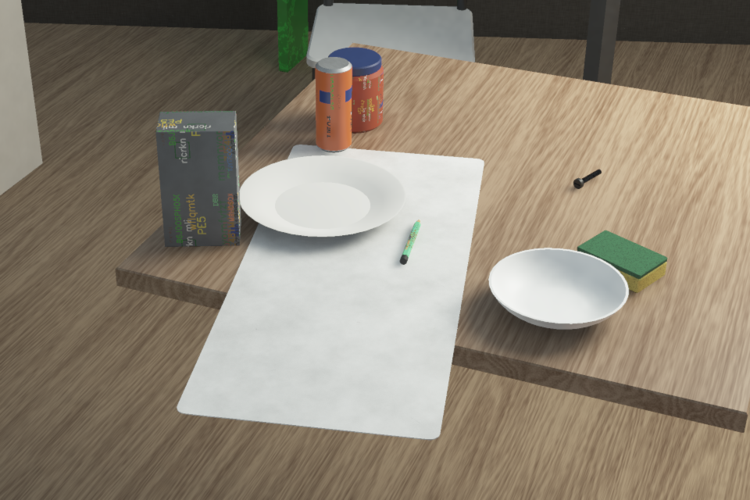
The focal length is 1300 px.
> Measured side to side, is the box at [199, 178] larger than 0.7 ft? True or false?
false
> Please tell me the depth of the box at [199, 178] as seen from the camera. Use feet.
5.4 ft
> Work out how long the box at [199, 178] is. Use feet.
0.6 ft
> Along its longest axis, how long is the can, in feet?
0.5 ft
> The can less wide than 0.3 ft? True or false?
true
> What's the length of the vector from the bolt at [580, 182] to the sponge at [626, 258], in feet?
0.8 ft
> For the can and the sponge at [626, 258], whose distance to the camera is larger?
the can
